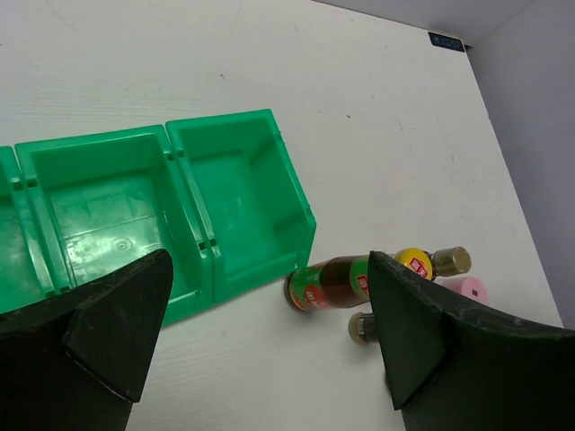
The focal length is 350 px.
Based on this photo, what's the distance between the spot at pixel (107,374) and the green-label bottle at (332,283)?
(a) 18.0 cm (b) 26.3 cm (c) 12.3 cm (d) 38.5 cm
b
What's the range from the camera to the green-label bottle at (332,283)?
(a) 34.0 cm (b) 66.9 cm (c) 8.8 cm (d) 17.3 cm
a
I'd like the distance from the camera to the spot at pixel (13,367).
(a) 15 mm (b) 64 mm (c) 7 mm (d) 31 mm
b
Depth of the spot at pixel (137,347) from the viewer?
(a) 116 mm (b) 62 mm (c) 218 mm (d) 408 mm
a
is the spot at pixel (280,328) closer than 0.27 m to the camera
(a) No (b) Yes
a
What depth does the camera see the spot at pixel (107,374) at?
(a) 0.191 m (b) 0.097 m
b
